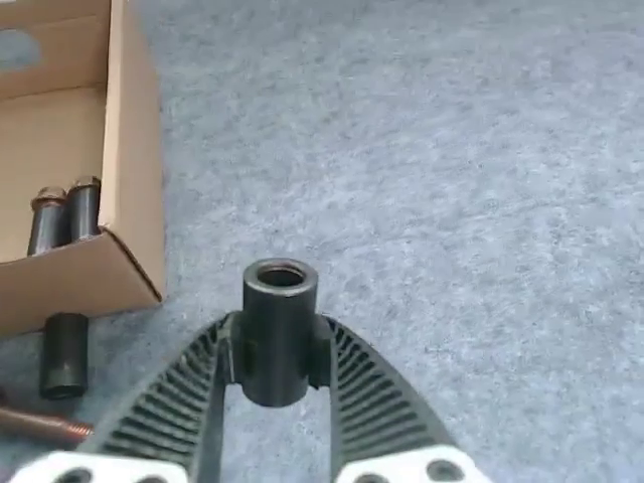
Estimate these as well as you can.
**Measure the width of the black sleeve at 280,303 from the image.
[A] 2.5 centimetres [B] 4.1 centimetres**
[A] 2.5 centimetres

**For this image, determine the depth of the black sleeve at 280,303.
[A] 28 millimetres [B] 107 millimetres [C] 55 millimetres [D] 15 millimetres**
[B] 107 millimetres

